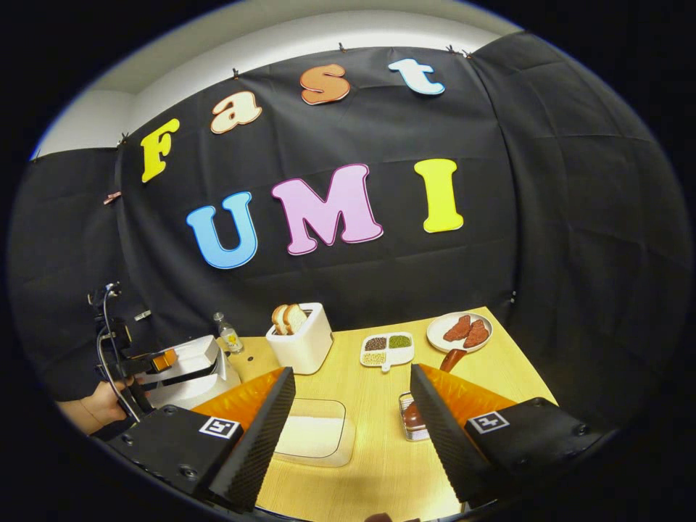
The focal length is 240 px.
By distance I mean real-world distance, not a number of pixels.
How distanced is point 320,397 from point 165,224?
103.2 centimetres

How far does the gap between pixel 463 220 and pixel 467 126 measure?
44.7 cm

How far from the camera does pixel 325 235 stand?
0.818 meters

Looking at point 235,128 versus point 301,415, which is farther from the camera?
point 235,128

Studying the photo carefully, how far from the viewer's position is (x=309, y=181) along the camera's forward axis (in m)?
0.770

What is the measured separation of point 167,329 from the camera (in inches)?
36.78

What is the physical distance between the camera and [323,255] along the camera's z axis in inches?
32.93

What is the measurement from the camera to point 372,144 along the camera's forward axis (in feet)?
2.387

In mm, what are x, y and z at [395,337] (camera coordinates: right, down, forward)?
(148, 269, 679)

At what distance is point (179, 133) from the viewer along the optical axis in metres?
0.712

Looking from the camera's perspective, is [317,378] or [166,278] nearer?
[317,378]

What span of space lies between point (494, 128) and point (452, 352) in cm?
97.5

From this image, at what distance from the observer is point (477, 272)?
825 millimetres

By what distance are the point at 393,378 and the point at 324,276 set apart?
0.480 meters

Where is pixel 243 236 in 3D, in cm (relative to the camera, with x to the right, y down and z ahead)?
(-40.1, -10.7, 82.9)

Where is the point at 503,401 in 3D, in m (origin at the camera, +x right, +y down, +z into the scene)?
(0.074, 0.075, 0.072)

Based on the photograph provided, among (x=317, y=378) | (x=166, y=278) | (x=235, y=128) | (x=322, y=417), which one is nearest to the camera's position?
(x=322, y=417)

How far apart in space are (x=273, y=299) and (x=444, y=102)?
1.148 m

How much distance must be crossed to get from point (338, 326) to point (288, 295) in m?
0.243

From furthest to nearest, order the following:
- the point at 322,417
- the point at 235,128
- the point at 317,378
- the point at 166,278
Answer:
the point at 166,278 > the point at 235,128 > the point at 317,378 > the point at 322,417

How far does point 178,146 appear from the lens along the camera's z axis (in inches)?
28.80

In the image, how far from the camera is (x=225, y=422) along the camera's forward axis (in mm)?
62

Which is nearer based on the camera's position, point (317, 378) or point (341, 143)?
point (317, 378)
